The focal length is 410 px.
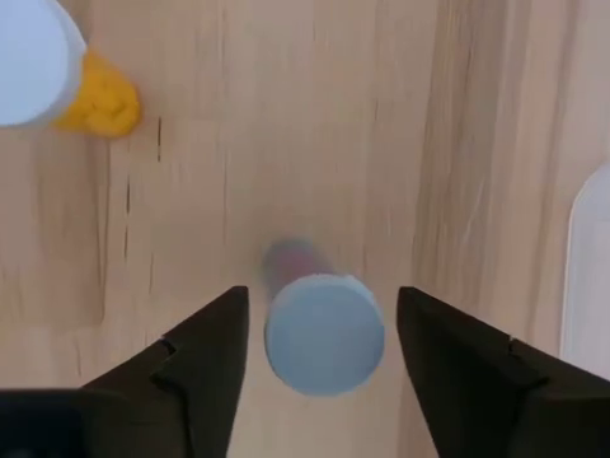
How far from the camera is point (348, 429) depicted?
0.523 feet

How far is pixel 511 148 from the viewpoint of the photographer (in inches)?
6.02

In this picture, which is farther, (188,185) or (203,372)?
(188,185)

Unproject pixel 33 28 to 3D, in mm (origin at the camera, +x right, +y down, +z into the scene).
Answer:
(-50, -37, 73)

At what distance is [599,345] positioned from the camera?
6.65 inches

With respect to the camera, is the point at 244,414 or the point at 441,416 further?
the point at 244,414

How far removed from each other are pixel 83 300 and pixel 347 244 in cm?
9.5

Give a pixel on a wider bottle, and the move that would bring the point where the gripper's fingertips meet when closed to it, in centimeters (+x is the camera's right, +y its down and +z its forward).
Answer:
(0, 57), offset (-6.2, -5.1, -3.6)

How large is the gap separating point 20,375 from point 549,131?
0.688 feet

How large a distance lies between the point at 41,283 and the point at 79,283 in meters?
0.013

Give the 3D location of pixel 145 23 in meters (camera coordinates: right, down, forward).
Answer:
(-0.052, -0.066, 0.131)

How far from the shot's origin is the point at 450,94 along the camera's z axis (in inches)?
5.80

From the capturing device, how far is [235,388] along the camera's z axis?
8.7cm

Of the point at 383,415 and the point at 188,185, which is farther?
the point at 383,415

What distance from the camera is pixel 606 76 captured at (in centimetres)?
15.4

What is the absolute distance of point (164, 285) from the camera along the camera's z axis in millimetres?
143

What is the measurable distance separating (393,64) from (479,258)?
78 millimetres

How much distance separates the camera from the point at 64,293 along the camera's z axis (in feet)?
0.457
